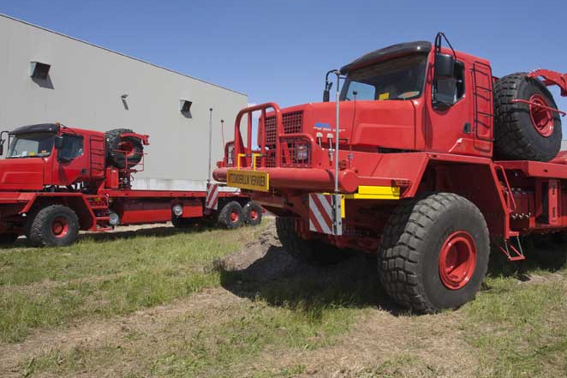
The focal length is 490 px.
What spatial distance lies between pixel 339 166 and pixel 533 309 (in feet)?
8.17

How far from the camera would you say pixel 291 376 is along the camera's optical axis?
11.6 feet

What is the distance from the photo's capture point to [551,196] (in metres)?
6.21

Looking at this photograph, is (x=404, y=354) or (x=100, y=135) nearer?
(x=404, y=354)

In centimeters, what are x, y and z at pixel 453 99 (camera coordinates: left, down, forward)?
(-201, -105, 551)

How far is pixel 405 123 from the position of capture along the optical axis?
522 centimetres

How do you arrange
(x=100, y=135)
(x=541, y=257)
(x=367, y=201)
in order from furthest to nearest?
1. (x=100, y=135)
2. (x=541, y=257)
3. (x=367, y=201)

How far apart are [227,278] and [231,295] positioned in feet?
2.77

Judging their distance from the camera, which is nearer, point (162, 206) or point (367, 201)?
point (367, 201)

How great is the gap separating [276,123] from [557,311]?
3.60 meters

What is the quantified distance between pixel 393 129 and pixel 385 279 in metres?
1.59

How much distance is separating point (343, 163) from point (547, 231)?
14.0 feet

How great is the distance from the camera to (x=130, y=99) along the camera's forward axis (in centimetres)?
2572

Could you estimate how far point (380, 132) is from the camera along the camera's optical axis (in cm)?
517

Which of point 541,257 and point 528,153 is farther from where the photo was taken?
point 541,257

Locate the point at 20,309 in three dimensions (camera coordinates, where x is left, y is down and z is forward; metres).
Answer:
(2.61, 1.19, 5.39)

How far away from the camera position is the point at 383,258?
4802 mm

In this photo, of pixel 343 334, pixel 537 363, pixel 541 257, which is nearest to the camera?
pixel 537 363

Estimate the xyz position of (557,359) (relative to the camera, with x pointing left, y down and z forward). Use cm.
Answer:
(-212, 132, 366)

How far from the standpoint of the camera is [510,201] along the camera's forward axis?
5933 millimetres

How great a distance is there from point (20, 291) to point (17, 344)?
85.5 inches

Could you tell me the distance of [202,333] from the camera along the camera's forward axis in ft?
14.7

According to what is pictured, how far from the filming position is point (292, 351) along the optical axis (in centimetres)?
401
